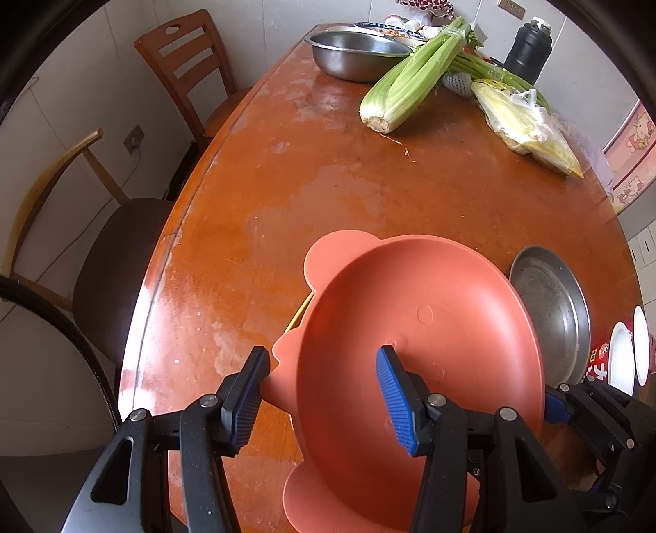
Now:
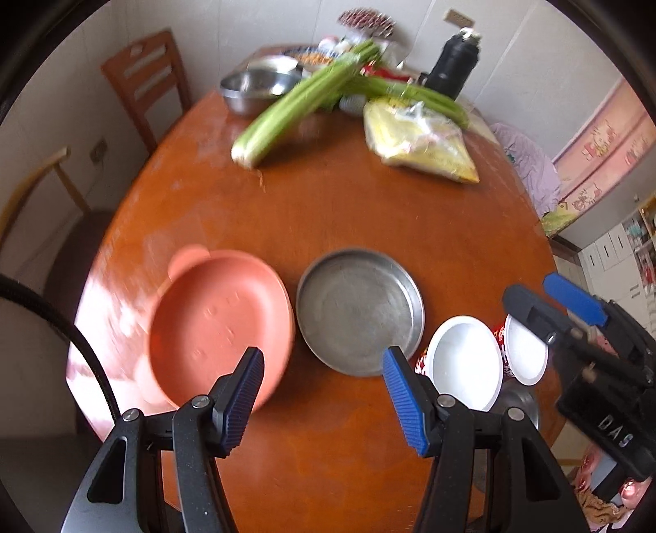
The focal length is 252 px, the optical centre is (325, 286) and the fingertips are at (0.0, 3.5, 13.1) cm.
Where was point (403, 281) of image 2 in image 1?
[568, 285]
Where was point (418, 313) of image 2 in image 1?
[583, 320]
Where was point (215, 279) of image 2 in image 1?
[407, 270]
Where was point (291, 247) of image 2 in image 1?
[469, 240]
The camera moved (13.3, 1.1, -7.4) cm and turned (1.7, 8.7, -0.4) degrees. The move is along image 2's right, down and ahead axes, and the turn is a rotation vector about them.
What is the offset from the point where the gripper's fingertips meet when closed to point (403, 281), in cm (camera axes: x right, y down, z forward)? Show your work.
In image 1: (568, 285)
Lens distortion: too large to triangulate
Depth ~ 27.8 cm
Right of the camera ~ 8.9 cm
Down from the camera ~ -0.5 cm
Offset = (right, down, depth) - fingertips = (8.9, -0.5, 27.8) - (0.0, 3.5, 13.1) = (8.9, -4.0, 14.7) cm
If I closed now, would that point be between the fingertips? no
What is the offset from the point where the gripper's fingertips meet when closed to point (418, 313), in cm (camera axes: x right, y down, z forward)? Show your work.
In image 1: (583, 320)
Lens distortion: too large to triangulate
Depth ~ 26.3 cm
Right of the camera ~ 10.2 cm
Down from the camera ~ 2.9 cm
Offset = (right, down, depth) - fingertips = (10.2, 2.9, 26.3) - (0.0, 3.5, 13.1) = (10.2, -0.6, 13.2) cm
If I closed now, would that point be between the fingertips? no
